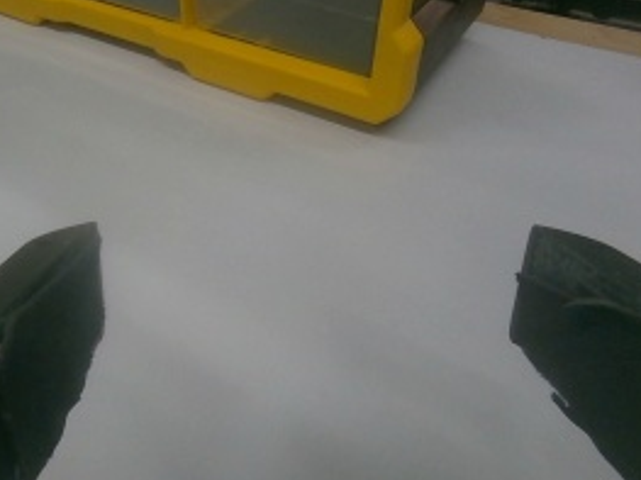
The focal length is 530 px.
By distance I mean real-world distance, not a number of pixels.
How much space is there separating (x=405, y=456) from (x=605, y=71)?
27.6 centimetres

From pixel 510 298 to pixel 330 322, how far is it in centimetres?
6.9

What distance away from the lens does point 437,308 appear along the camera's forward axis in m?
0.201

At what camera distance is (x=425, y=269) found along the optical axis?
0.214 m

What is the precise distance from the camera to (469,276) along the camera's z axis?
213 millimetres

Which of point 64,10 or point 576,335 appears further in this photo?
point 64,10

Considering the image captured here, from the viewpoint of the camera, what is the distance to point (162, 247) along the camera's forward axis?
8.32 inches

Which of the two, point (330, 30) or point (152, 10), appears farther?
point (152, 10)

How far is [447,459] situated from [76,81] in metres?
0.274

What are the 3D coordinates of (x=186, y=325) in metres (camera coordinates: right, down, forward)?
(-0.048, 0.031, 0.187)

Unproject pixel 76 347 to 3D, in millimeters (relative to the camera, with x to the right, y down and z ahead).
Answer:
(-39, 17, 81)

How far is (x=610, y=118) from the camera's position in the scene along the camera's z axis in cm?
29.7

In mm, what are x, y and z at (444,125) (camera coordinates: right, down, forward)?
(64, -60, 285)

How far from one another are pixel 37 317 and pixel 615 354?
0.078 m

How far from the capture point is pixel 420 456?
6.41 inches

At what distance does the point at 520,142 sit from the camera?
0.278m

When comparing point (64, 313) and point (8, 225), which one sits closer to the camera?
point (64, 313)

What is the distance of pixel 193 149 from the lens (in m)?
0.257

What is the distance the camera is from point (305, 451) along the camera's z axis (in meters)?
0.160

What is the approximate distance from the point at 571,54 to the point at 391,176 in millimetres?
177

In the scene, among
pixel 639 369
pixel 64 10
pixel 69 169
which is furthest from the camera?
pixel 64 10

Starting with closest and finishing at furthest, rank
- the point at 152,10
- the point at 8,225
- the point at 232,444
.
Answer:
the point at 232,444, the point at 8,225, the point at 152,10

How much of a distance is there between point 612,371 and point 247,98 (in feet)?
0.822
